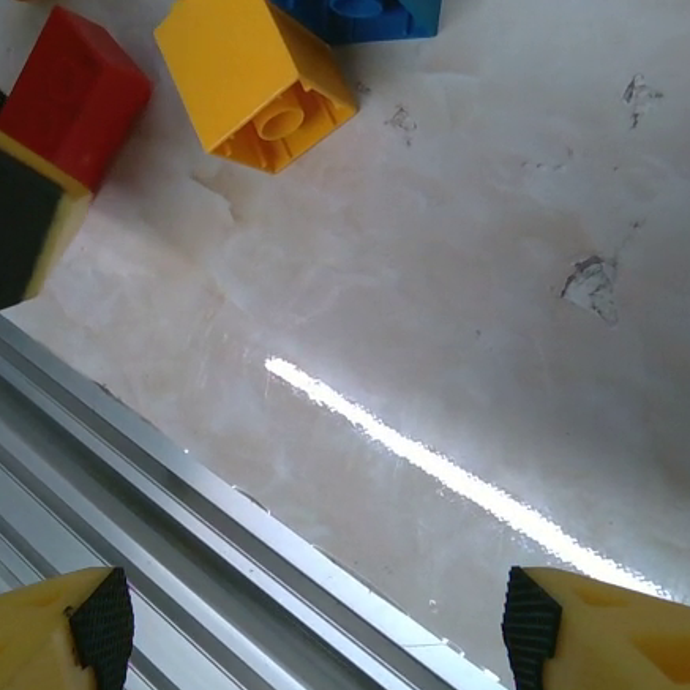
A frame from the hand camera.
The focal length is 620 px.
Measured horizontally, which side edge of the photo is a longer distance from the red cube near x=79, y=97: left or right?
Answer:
Right.
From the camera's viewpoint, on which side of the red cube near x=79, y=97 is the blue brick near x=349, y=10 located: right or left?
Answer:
Right.
